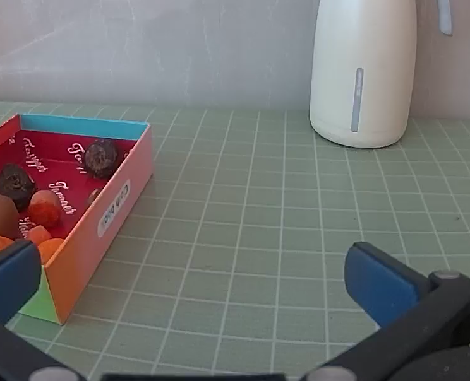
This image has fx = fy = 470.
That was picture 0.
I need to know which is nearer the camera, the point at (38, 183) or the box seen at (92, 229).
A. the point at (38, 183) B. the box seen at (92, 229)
B. the box seen at (92, 229)
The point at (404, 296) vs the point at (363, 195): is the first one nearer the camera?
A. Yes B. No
A. Yes
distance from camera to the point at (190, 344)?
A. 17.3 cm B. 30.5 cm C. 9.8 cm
B. 30.5 cm
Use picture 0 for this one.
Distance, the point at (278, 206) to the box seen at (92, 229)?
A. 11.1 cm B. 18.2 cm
B. 18.2 cm
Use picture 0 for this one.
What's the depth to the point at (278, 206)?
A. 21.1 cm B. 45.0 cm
B. 45.0 cm
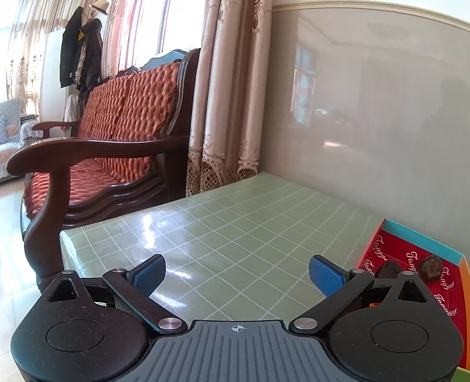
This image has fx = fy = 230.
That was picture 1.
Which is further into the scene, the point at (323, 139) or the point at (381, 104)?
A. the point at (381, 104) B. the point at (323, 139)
B. the point at (323, 139)
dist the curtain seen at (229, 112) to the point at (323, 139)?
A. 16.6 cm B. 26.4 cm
B. 26.4 cm
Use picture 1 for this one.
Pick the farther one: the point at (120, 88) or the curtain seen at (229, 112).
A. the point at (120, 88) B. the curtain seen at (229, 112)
A. the point at (120, 88)
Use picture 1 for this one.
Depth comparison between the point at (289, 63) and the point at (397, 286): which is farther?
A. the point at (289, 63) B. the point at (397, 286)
A. the point at (289, 63)
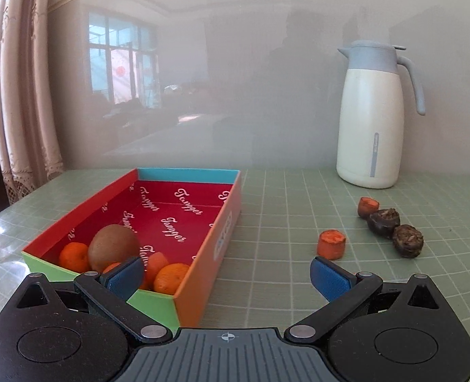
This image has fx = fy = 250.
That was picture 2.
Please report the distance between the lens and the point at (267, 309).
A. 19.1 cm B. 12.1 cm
A. 19.1 cm
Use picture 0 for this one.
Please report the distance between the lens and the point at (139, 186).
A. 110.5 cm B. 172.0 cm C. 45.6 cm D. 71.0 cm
C. 45.6 cm
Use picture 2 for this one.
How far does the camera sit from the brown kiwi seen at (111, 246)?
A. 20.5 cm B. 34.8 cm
A. 20.5 cm
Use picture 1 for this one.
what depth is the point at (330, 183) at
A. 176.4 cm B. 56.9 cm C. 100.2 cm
B. 56.9 cm
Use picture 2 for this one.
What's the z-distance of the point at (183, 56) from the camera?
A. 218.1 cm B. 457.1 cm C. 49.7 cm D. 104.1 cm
C. 49.7 cm
